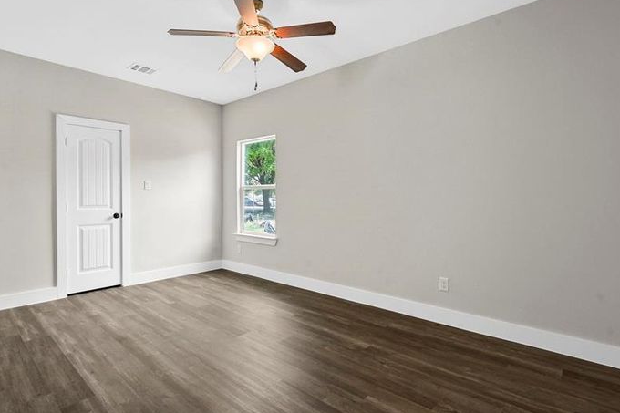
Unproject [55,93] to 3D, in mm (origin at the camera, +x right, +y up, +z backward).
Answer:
(-2895, 1281, -3747)

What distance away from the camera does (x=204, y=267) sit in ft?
17.3

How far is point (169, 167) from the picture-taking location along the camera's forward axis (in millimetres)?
4857

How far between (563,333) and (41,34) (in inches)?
199

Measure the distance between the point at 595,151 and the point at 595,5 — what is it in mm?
1037

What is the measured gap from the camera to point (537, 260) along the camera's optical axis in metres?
2.77

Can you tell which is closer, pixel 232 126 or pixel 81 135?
pixel 81 135

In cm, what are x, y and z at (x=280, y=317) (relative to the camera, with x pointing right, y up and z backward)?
(-29, -107, -333)

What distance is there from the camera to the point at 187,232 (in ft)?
16.7

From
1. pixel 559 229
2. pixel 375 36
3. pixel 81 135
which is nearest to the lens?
pixel 559 229

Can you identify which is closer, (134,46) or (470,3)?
(470,3)

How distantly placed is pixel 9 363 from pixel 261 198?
3325mm

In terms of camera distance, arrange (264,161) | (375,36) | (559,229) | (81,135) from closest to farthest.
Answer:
(559,229) < (375,36) < (81,135) < (264,161)

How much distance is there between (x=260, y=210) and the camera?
511 centimetres

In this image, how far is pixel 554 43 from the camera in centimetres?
269

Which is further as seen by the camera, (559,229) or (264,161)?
(264,161)

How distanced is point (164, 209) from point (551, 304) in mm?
4489

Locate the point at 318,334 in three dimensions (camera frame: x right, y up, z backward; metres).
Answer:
(0.07, -1.08, -2.95)

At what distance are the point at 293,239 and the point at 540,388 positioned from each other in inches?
116

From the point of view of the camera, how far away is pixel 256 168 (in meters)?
5.15

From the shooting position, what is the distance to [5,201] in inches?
135

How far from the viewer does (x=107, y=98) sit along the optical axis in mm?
4174

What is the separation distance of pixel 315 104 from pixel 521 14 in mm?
2167
